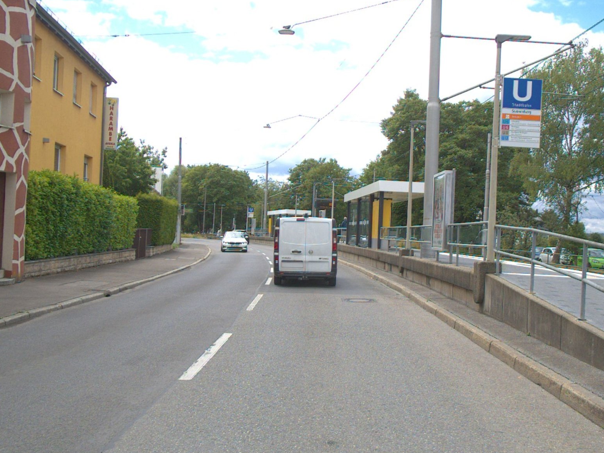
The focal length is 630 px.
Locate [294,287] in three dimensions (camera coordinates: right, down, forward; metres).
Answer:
(-0.20, 1.63, 17.66)

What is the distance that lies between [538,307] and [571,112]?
112ft

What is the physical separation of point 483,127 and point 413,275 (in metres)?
44.8

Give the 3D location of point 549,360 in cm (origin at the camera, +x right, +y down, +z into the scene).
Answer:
(278, 144, 702)

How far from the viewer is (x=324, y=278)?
17.5m

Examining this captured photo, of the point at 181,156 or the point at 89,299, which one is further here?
the point at 181,156

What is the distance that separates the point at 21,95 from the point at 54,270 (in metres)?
5.13

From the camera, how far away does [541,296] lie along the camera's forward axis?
8856 millimetres

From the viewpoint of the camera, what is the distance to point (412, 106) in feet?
195

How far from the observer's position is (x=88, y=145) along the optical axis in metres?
29.0

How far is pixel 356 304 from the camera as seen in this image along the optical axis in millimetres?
13656

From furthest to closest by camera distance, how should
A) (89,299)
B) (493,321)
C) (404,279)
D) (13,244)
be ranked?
1. (404,279)
2. (13,244)
3. (89,299)
4. (493,321)

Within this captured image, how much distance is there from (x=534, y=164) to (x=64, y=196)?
32287 millimetres

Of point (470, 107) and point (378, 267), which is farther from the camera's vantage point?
point (470, 107)

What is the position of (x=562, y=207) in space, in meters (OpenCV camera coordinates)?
(15.34, -1.05, 36.68)

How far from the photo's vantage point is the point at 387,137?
65063mm

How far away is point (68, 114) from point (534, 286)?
2188 cm

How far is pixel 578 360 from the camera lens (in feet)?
22.9

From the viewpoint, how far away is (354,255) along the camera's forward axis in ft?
107

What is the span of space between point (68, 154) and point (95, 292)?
13133mm

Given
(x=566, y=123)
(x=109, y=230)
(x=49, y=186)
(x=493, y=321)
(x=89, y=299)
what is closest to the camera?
(x=493, y=321)

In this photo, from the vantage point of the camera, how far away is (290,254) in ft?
57.5
